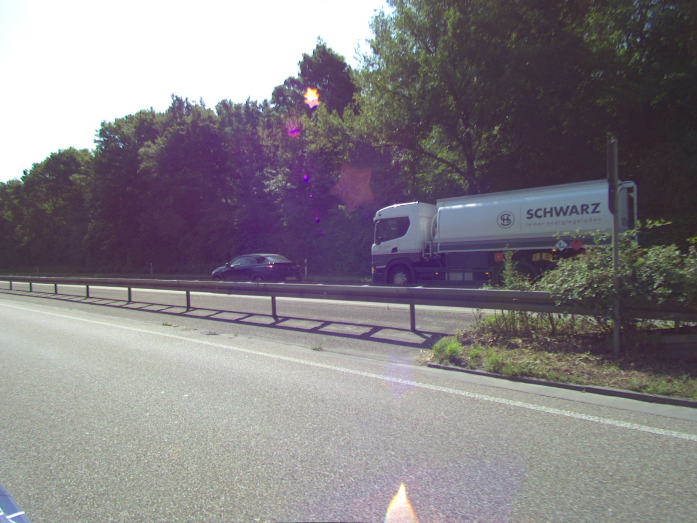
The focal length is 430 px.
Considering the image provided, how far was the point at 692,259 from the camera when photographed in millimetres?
5885

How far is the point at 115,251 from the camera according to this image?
52274mm

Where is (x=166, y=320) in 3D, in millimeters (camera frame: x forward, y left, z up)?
(11850, 5072, -1582)

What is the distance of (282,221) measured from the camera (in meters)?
31.9

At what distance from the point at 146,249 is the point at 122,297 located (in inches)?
1210

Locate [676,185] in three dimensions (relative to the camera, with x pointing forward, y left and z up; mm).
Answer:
(11375, -8206, 1858)

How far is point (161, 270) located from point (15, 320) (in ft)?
107

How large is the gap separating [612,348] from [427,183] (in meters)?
24.7

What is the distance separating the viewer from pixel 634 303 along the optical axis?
5.95 metres

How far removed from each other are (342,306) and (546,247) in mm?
6299

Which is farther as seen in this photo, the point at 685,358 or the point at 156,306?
the point at 156,306

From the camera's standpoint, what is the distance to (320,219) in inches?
1222

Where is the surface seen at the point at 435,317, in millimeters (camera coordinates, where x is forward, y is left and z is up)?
(9369, -1835, -1153)

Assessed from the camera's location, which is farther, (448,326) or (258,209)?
(258,209)

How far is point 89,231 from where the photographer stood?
2135 inches

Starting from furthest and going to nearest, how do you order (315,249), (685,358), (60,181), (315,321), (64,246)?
(60,181) > (64,246) > (315,249) > (315,321) > (685,358)

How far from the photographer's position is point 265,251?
3305 centimetres

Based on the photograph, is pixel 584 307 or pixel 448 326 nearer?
pixel 584 307

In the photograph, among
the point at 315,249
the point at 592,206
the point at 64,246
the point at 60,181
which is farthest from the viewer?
the point at 60,181

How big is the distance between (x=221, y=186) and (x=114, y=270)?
17.5 meters

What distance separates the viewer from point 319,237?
3313 centimetres

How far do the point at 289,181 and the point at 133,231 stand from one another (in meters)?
25.0

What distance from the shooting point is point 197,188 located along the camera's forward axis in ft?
139
